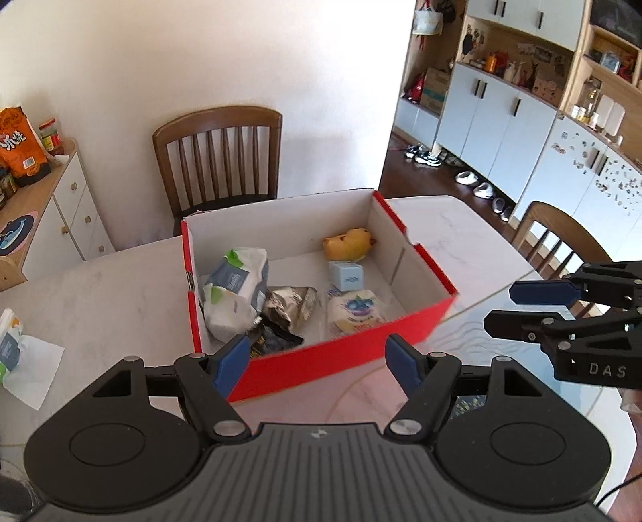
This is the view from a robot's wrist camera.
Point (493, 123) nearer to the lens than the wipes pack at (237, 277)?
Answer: no
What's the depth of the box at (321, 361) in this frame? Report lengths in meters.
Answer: The camera is 0.285 m from the box at (321, 361).
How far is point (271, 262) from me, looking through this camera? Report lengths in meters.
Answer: Somewhere near 0.452 m.
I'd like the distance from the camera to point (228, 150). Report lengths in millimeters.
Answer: About 992 mm from the camera.
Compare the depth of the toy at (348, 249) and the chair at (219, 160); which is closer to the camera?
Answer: Looks like the toy.
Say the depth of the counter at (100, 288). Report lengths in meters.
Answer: I'd say 0.383 m.
